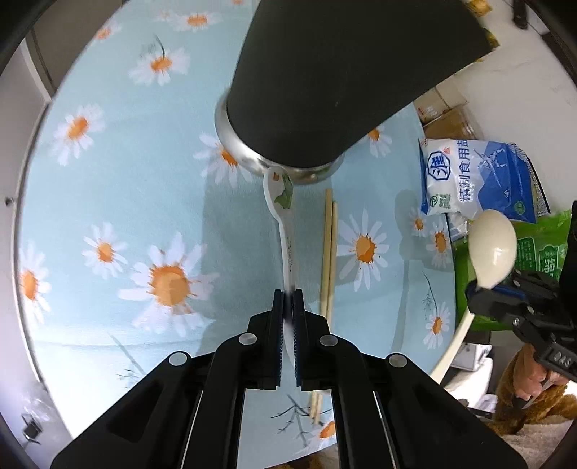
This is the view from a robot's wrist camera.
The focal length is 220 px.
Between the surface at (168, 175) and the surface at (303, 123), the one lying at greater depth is the surface at (168, 175).
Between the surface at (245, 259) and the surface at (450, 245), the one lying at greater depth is the surface at (450, 245).
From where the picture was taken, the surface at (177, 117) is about 5.5 in away.
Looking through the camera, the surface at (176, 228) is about 5.2 in away.
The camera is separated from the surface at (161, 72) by 5.3 in.
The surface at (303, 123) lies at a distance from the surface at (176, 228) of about 4.0 in.
